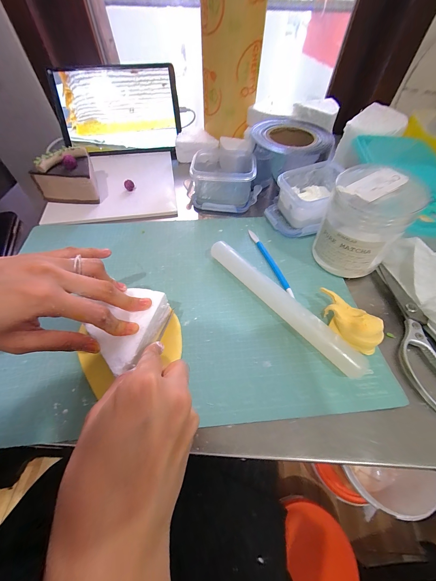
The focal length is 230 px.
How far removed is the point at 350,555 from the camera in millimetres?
537

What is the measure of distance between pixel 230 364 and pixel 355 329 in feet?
0.434

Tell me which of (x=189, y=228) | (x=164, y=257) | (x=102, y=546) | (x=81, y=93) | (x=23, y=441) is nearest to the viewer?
(x=102, y=546)

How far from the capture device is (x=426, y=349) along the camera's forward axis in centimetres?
24.8

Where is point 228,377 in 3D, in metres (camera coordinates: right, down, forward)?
(0.011, 0.090, 0.238)

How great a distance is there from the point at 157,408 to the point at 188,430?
0.089ft

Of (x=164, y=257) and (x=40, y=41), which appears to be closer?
(x=164, y=257)

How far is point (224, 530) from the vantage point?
0.802 ft

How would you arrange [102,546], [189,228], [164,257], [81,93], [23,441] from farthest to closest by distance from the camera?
[81,93]
[189,228]
[164,257]
[23,441]
[102,546]

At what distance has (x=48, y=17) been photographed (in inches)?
24.31

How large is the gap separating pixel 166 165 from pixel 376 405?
51.6cm

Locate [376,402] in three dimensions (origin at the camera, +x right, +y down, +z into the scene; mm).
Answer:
(153, 109, 221)

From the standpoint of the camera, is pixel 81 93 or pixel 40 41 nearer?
pixel 81 93

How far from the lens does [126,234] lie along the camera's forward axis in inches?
13.91

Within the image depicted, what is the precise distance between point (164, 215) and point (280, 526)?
44.4 centimetres

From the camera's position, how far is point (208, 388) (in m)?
0.231

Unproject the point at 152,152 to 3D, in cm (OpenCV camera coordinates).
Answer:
(-14.0, -29.6, 49.3)

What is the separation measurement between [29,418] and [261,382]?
221mm

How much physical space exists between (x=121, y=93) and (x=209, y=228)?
355 millimetres

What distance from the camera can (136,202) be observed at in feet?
1.297

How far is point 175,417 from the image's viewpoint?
130 millimetres

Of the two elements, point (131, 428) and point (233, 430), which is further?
point (233, 430)

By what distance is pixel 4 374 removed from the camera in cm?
23.3
